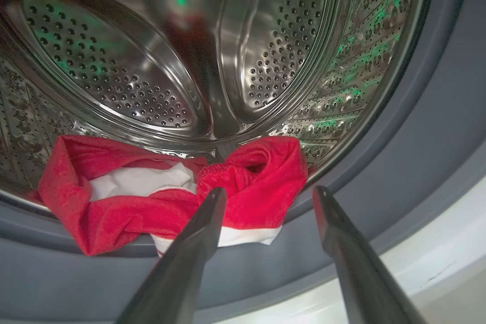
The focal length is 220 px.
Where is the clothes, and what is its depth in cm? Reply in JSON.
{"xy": [116, 216], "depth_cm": 17.0}
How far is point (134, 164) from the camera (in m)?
0.228
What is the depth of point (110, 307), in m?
0.150
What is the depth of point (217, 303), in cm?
16.8
